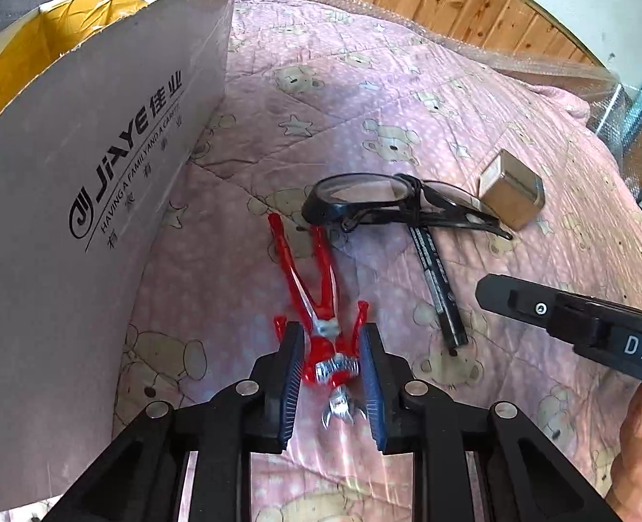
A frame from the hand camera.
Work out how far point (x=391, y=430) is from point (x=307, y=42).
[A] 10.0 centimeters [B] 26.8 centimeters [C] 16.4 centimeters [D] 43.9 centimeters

D

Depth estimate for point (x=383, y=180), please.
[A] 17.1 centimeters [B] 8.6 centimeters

A

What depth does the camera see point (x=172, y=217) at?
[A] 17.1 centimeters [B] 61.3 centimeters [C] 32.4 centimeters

A

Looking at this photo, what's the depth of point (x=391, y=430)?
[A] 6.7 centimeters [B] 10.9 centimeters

A

